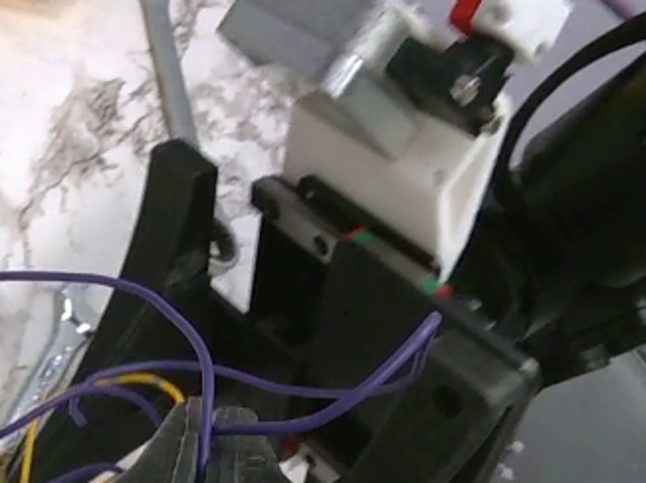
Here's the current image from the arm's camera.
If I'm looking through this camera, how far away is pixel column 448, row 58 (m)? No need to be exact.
Approximately 0.17 metres.
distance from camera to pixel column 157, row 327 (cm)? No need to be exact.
Approximately 22 centimetres.
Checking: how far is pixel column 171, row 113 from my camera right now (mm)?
Approximately 459 millimetres.
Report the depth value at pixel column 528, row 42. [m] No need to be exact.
Approximately 0.18 metres.
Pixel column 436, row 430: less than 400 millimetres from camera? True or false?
True.
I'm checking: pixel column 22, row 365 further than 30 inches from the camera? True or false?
False.
